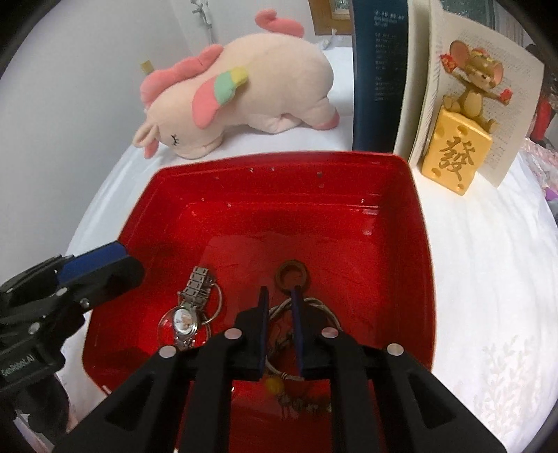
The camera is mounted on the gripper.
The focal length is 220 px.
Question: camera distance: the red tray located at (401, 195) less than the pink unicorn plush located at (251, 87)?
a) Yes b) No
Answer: a)

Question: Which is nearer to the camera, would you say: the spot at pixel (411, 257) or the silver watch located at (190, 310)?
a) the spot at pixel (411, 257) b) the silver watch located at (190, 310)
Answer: a)

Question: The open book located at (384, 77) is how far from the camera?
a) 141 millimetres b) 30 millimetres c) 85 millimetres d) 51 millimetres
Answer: a)

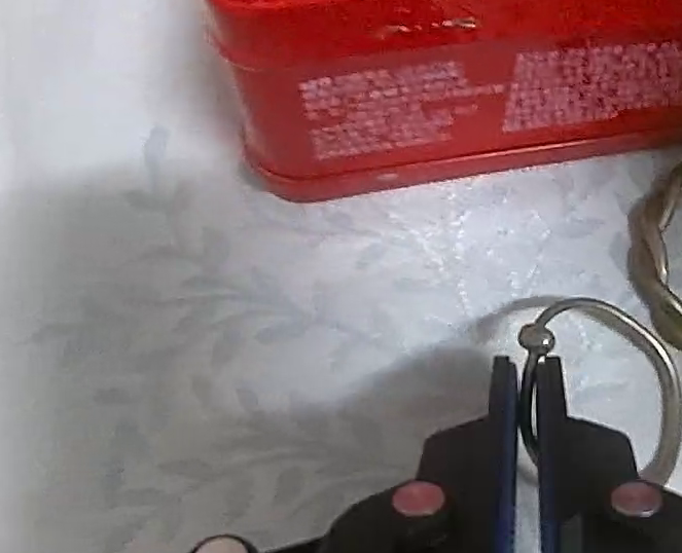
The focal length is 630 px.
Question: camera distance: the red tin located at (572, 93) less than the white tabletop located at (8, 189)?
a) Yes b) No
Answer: a)

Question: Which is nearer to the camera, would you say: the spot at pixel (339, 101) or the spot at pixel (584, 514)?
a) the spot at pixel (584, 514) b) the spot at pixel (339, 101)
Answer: a)

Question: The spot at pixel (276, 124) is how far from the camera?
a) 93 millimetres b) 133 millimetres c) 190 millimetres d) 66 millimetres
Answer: b)

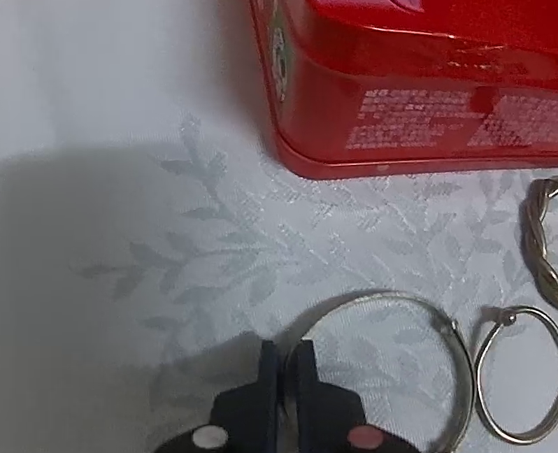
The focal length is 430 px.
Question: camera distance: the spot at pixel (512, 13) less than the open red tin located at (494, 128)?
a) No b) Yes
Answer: a)

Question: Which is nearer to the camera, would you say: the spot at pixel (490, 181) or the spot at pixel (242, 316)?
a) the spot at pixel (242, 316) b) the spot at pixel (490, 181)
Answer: a)

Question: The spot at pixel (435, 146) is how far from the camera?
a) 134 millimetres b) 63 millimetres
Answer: a)

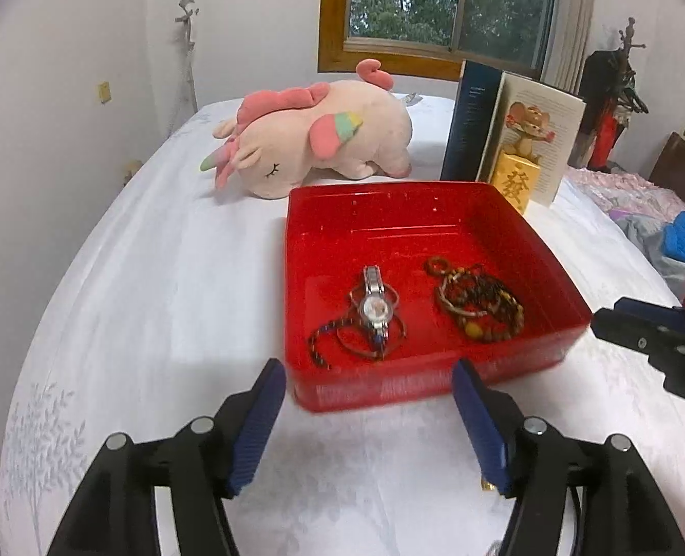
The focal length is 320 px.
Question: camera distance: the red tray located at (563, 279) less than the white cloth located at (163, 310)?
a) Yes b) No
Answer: a)

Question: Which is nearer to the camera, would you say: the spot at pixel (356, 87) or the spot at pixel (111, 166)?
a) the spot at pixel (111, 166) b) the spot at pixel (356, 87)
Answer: b)

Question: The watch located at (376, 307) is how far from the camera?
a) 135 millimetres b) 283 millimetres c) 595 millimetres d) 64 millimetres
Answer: b)

